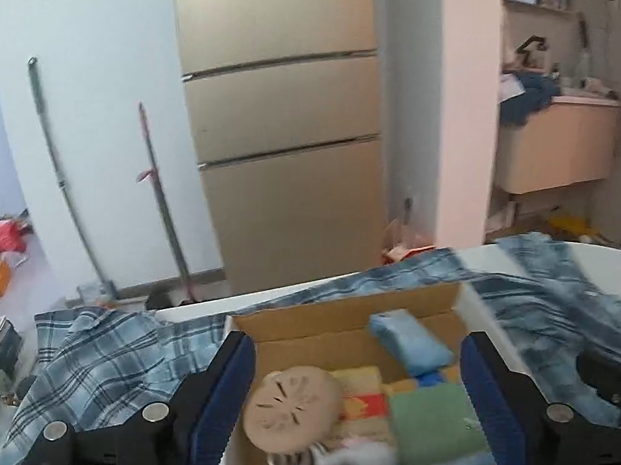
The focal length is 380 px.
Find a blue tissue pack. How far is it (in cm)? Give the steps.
Location: (408, 343)
Edge pixels: (395, 359), (428, 329)
Size in pixels = √((428 − 395)² + (359 − 329)²) = 45 px
Real size ≈ 4.0 cm
Depth = focal length × real size / size in pixels = 380 × 4.0 / 45 = 33.8 cm
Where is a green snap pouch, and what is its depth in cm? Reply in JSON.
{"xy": [435, 420], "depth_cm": 25.4}
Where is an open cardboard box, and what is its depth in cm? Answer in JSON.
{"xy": [347, 322], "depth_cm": 36.8}
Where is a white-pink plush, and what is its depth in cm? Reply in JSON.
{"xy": [365, 456], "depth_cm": 20.6}
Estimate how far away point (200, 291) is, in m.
1.596
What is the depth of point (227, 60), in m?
0.830
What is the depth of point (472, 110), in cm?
120.4
